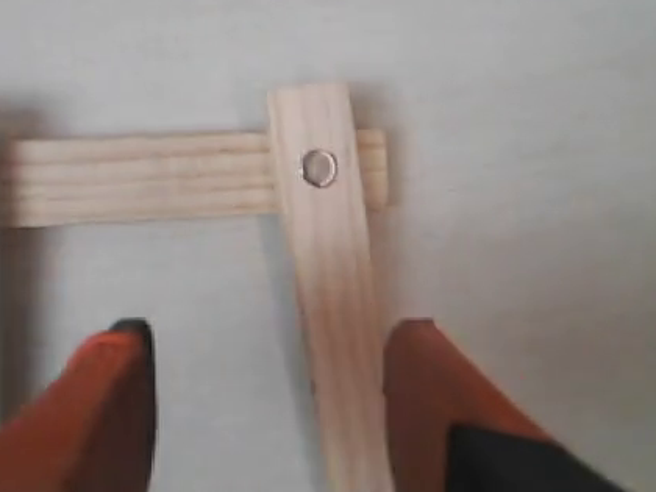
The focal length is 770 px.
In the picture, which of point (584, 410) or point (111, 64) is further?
point (584, 410)

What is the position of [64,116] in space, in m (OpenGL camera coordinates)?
(-0.056, 0.028, -0.159)

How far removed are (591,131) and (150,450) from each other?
12.5cm

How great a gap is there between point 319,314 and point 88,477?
0.270 feet

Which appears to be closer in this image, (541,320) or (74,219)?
(74,219)

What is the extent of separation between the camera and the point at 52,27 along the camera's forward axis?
158 millimetres

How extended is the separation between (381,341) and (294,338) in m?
0.020

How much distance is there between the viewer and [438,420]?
96 mm

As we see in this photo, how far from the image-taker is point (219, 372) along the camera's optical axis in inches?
6.66

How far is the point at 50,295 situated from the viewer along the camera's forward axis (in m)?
0.161

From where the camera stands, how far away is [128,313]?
0.540 feet

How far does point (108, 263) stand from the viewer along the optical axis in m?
0.163

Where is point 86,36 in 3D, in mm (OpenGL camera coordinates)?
(-52, 45, -160)

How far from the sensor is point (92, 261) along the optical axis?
0.533ft

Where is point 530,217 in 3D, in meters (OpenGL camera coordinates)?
(0.046, 0.007, -0.182)

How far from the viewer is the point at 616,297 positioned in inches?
7.35

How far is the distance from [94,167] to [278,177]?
0.126 feet

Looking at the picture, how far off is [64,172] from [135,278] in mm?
27

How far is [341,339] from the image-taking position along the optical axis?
6.36 inches

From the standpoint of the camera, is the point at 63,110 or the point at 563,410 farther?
the point at 563,410
